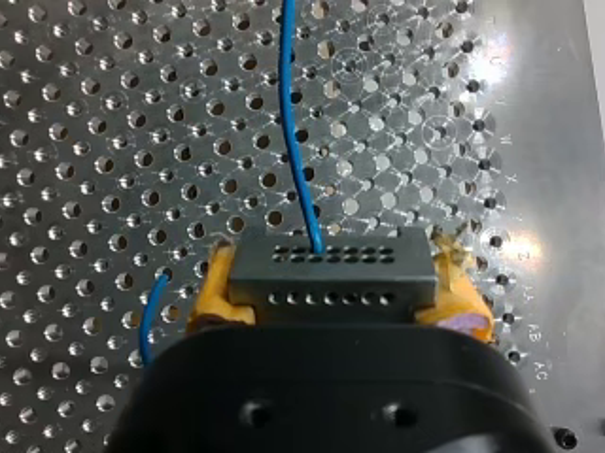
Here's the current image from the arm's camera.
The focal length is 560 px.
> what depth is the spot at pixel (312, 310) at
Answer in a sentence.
Seen from the camera, the spot at pixel (312, 310) lies at a depth of 118 mm.
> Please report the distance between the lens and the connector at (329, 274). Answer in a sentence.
The connector at (329, 274) has a depth from the camera of 117 mm.
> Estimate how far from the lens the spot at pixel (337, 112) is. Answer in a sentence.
The spot at pixel (337, 112) is at a depth of 290 mm.
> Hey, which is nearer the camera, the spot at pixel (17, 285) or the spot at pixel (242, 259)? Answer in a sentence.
Out of the spot at pixel (17, 285) and the spot at pixel (242, 259), closest to the camera is the spot at pixel (242, 259).
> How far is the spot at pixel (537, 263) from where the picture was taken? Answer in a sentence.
The estimated depth of the spot at pixel (537, 263) from the camera is 287 mm.
